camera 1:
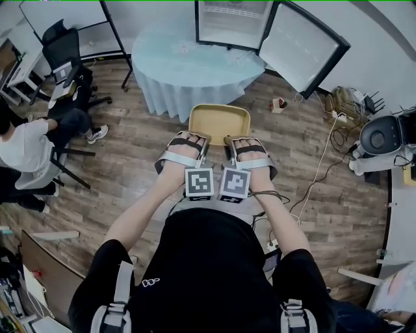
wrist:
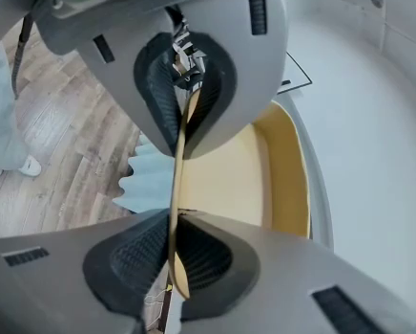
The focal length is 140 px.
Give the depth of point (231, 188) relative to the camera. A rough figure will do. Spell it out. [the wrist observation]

seventeen centimetres

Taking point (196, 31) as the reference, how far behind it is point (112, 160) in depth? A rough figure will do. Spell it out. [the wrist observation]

ninety-two centimetres

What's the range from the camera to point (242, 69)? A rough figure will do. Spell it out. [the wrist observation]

seven centimetres

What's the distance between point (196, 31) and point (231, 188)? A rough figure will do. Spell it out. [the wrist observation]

fifteen centimetres

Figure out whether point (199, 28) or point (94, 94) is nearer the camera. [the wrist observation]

point (199, 28)

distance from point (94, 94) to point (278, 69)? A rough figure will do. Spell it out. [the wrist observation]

one hundred thirty-six centimetres

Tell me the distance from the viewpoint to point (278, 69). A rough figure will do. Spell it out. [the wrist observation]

eight centimetres

